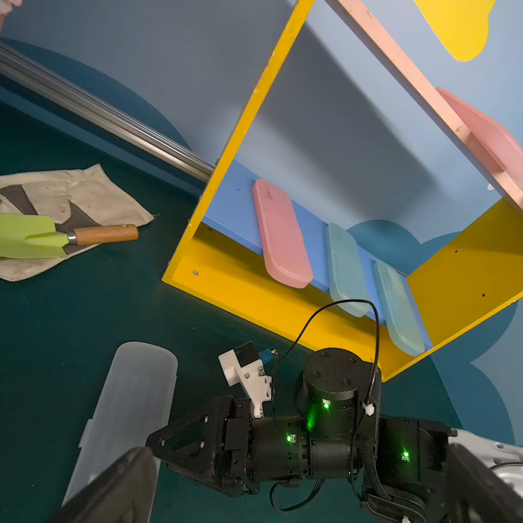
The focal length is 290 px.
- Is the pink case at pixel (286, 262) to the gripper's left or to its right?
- Left.
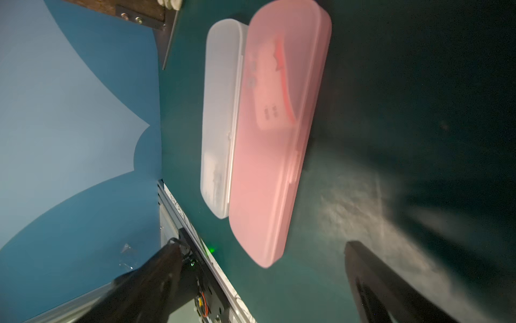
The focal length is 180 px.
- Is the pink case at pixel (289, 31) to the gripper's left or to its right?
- Right.
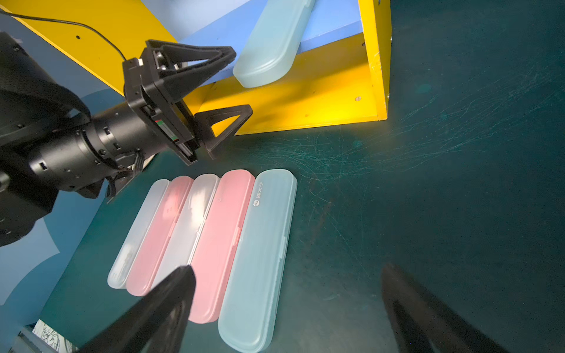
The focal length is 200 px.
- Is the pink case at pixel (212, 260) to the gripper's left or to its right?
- Left.
